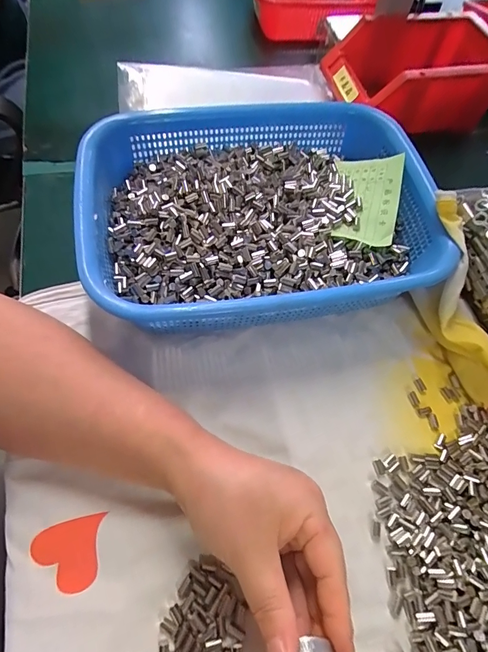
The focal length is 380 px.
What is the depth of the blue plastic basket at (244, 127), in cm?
33.4
